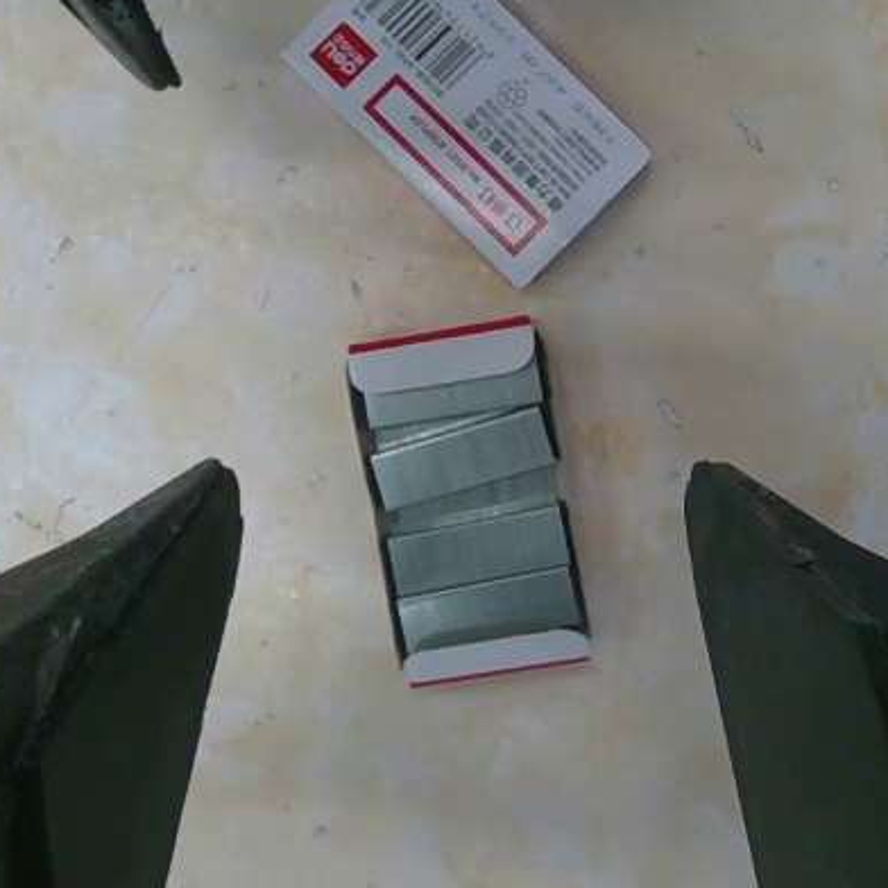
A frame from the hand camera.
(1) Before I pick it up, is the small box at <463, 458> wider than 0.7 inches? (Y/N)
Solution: Y
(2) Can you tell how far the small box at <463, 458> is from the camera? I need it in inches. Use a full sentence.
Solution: As far as I can tell, the small box at <463, 458> is 7.9 inches from the camera.
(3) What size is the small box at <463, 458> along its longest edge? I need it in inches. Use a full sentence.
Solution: The overall length of the small box at <463, 458> works out to 2.8 inches.
